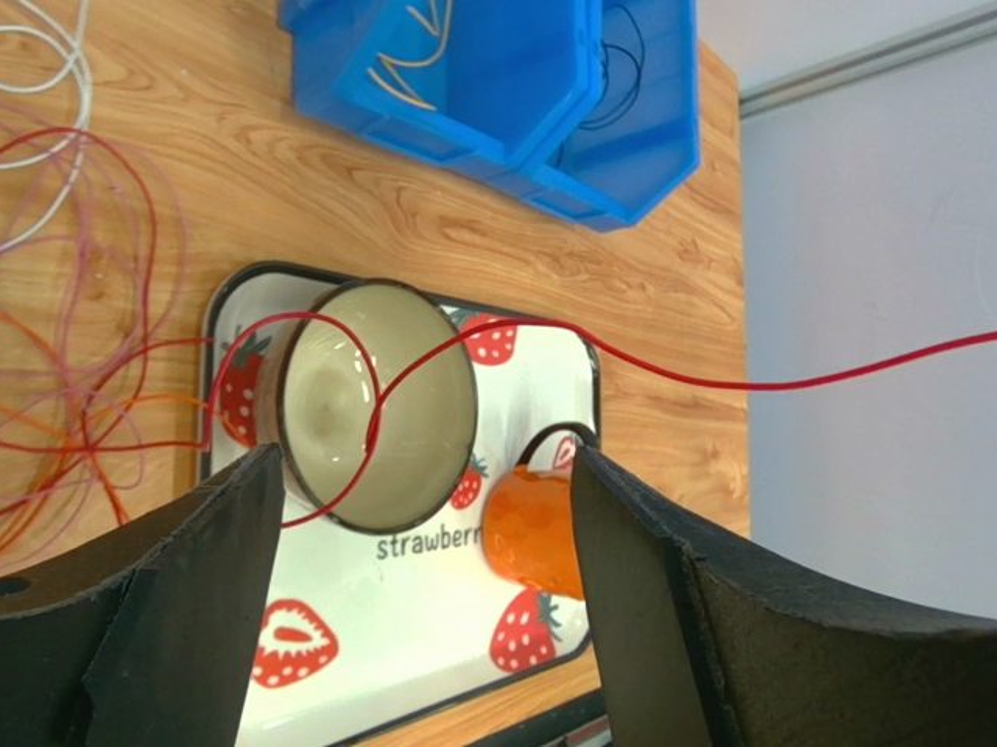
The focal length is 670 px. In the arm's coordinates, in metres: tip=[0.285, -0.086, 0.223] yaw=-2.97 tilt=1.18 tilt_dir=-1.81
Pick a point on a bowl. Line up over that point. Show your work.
Bowl: at (317, 396)
Spot straight below the gripper: (97, 461)
Gap right in the picture ≈ 0.109 m
Gap up in the picture ≈ 0.038 m
Picture right, in the arm's axes = (cos(yaw), sin(yaw)) = (cos(-2.97), sin(-2.97)) = (-0.985, -0.171)
Picture up, in the arm's axes = (-sin(yaw), cos(yaw)) = (0.171, -0.985)
Move = gap right × picture right + gap up × picture up = 0.109 × (-0.985, -0.171) + 0.038 × (0.171, -0.985) = (-0.101, -0.056) m
New position = tip + move = (0.285, -0.086) + (-0.101, -0.056) = (0.184, -0.142) m
Length of the move = √((-0.101)² + (-0.056)²) = 0.115 m
Lined up to begin with (within 0.02 m)? 0.115 ≥ 0.02, so no
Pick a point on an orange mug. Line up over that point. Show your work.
Orange mug: at (528, 512)
Spot straight below the gripper: (97, 461)
Gap right in the picture ≈ 0.263 m
Gap up in the picture ≈ -0.029 m
Picture right, in the arm's axes = (cos(yaw), sin(yaw)) = (cos(-2.97), sin(-2.97)) = (-0.985, -0.171)
Picture up, in the arm's axes = (-sin(yaw), cos(yaw)) = (0.171, -0.985)
Move = gap right × picture right + gap up × picture up = 0.263 × (-0.985, -0.171) + (-0.029) × (0.171, -0.985) = (-0.264, -0.016) m
New position = tip + move = (0.285, -0.086) + (-0.264, -0.016) = (0.021, -0.102) m
Length of the move = √((-0.264)² + (-0.016)²) = 0.264 m
Lined up to begin with (within 0.02 m)? 0.264 ≥ 0.02, so no
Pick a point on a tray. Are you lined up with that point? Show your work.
Tray: at (390, 613)
Spot straight below the gripper: (97, 461)
Gap right in the picture ≈ 0.179 m
Gap up in the picture ≈ -0.091 m
Picture right, in the arm's axes = (cos(yaw), sin(yaw)) = (cos(-2.97), sin(-2.97)) = (-0.985, -0.171)
Picture up, in the arm's axes = (-sin(yaw), cos(yaw)) = (0.171, -0.985)
Move = gap right × picture right + gap up × picture up = 0.179 × (-0.985, -0.171) + (-0.091) × (0.171, -0.985) = (-0.192, 0.059) m
New position = tip + move = (0.285, -0.086) + (-0.192, 0.059) = (0.093, -0.027) m
Length of the move = √((-0.192)² + 0.059²) = 0.201 m
Lined up (within 0.02 m)? 0.201 ≥ 0.02, so no
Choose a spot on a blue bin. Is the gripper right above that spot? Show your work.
Blue bin: at (510, 84)
Spot straight below the gripper: (97, 461)
Gap right in the picture ≈ 0.216 m
Gap up in the picture ≈ 0.250 m
Picture right, in the arm's axes = (cos(yaw), sin(yaw)) = (cos(-2.97), sin(-2.97)) = (-0.985, -0.171)
Picture up, in the arm's axes = (-sin(yaw), cos(yaw)) = (0.171, -0.985)
Move = gap right × picture right + gap up × picture up = 0.216 × (-0.985, -0.171) + 0.250 × (0.171, -0.985) = (-0.170, -0.283) m
New position = tip + move = (0.285, -0.086) + (-0.170, -0.283) = (0.115, -0.369) m
Length of the move = √((-0.170)² + (-0.283)²) = 0.330 m
Lined up (within 0.02 m)? 0.330 ≥ 0.02, so no
